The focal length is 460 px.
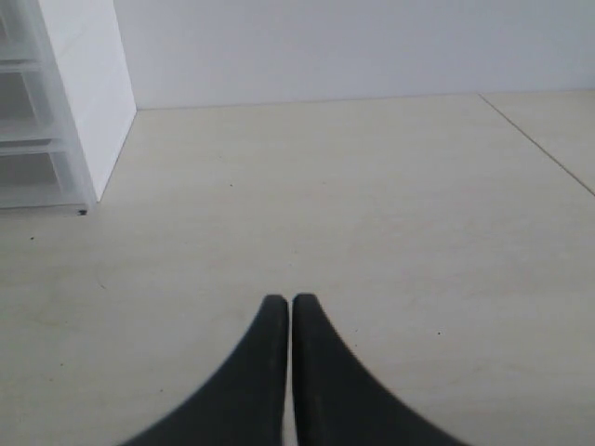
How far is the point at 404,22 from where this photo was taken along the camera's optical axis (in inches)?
24.58

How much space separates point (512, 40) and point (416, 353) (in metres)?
0.53

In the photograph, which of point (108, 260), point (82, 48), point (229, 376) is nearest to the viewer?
point (229, 376)

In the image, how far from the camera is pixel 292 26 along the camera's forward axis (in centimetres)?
61.1

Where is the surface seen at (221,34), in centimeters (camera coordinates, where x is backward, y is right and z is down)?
(-60.8, -9.8, -22.4)

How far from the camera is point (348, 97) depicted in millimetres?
683

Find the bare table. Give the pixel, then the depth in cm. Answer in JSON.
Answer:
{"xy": [372, 204], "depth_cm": 46.7}

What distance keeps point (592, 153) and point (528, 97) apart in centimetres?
17.6

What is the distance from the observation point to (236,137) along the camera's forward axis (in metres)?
0.59

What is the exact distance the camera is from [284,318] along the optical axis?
101 mm

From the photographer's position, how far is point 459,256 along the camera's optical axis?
402 millimetres

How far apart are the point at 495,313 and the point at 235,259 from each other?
21.2cm

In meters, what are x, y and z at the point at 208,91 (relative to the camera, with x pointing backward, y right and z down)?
(-0.654, -0.124, -0.161)

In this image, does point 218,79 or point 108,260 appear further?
point 218,79

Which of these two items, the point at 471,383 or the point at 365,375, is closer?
the point at 365,375

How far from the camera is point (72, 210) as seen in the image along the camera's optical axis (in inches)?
18.14

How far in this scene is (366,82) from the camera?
26.42 inches

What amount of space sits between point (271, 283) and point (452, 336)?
5.62 inches
